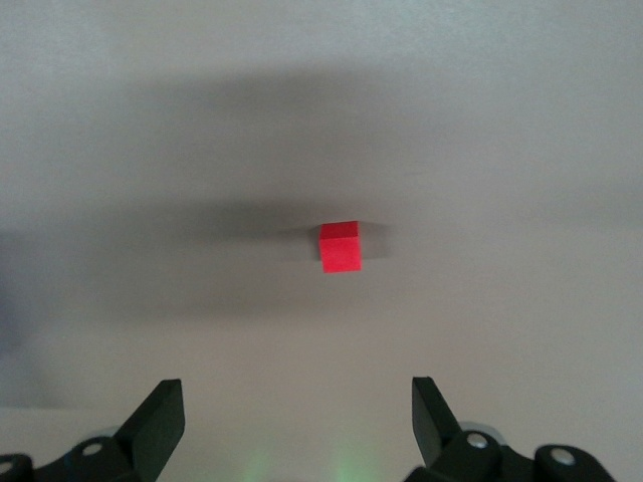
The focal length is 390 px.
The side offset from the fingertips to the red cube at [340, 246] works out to twenty-seven millimetres to the right.
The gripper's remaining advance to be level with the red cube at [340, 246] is one hundred ninety millimetres.
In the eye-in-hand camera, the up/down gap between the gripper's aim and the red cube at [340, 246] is thirty-four millimetres up.
